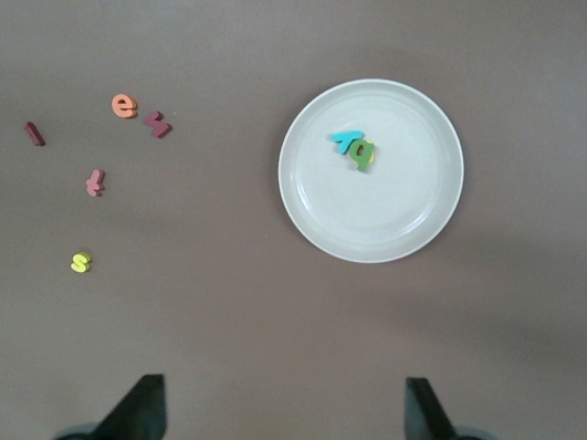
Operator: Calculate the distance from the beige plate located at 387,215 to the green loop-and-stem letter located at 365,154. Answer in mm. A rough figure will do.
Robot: 75
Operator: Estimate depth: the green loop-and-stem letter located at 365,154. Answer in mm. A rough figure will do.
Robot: 459
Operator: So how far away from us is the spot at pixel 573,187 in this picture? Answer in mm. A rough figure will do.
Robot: 446
